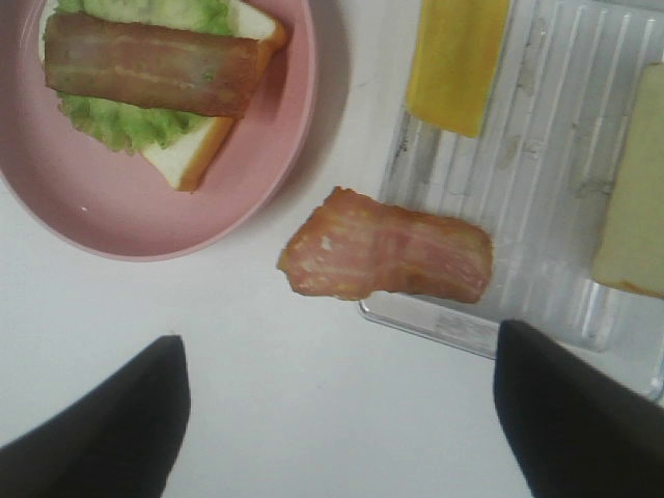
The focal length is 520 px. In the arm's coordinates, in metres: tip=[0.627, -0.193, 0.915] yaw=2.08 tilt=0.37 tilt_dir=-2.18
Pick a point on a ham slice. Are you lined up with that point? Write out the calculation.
Ham slice: pixel (358, 246)
Going straight down, the gripper lands at: (369, 291)
Gap right in the picture ~ -0.004 m
Gap up in the picture ~ 0.021 m
Picture right, in the arm's axes = (cos(yaw), sin(yaw)) = (cos(2.08), sin(2.08)) = (-0.487, 0.873)
Picture up, in the arm's axes = (-sin(yaw), cos(yaw)) = (-0.873, -0.487)
Move = gap right * picture right + gap up * picture up = -0.004 * (-0.487, 0.873) + 0.021 * (-0.873, -0.487) = (-0.016, -0.014) m
Goal = tip + move = (0.627, -0.193) + (-0.016, -0.014) = (0.611, -0.207) m
Distance to move = sqrt((-0.016)**2 + (-0.014)**2) = 0.021 m
Lined up (within 0.02 m)? 0.021 >= 0.02, so no
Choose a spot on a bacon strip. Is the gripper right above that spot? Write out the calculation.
Bacon strip: pixel (139, 64)
Going straight down, the gripper lands at: (369, 291)
Gap right in the picture ~ -0.126 m
Gap up in the picture ~ 0.113 m
Picture right, in the arm's axes = (cos(yaw), sin(yaw)) = (cos(2.08), sin(2.08)) = (-0.487, 0.873)
Picture up, in the arm's axes = (-sin(yaw), cos(yaw)) = (-0.873, -0.487)
Move = gap right * picture right + gap up * picture up = -0.126 * (-0.487, 0.873) + 0.113 * (-0.873, -0.487) = (-0.037, -0.165) m
Goal = tip + move = (0.627, -0.193) + (-0.037, -0.165) = (0.590, -0.358) m
Distance to move = sqrt((-0.037)**2 + (-0.165)**2) = 0.169 m
Lined up (within 0.02 m)? 0.169 >= 0.02, so no
